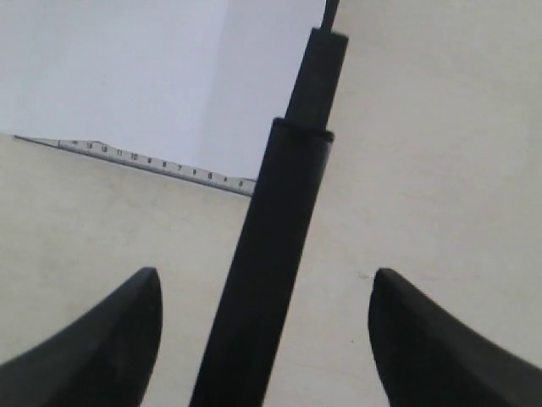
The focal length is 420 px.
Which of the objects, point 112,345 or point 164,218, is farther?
point 164,218

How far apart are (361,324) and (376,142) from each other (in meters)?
0.127

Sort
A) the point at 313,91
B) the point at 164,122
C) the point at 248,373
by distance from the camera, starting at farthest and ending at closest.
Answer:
1. the point at 164,122
2. the point at 313,91
3. the point at 248,373

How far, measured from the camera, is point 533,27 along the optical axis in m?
0.272

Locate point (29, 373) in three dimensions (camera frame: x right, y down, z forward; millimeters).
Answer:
(-38, 31, 67)

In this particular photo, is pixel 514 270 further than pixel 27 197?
No

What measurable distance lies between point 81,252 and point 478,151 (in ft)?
0.945

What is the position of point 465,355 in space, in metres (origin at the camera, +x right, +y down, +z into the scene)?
(0.036, 0.032, 0.076)

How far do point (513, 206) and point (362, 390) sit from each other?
6.37 inches

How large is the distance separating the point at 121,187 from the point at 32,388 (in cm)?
25.6

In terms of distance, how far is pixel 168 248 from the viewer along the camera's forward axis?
0.305 metres

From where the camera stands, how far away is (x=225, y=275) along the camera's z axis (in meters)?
0.302

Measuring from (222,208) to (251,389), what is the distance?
0.639 feet

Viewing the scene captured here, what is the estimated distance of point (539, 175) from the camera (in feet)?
0.907

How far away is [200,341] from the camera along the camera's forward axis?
30.6 centimetres

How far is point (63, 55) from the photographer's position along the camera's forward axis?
0.267 meters

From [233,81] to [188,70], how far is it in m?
0.029

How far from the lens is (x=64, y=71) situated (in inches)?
10.52

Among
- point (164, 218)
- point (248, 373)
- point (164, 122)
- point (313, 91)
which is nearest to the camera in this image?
point (248, 373)

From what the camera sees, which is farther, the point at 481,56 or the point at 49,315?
the point at 49,315

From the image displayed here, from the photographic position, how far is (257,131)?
256mm

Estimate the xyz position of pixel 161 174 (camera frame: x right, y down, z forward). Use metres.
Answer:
(-0.076, -0.004, 0.302)

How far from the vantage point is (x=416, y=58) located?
0.281 metres
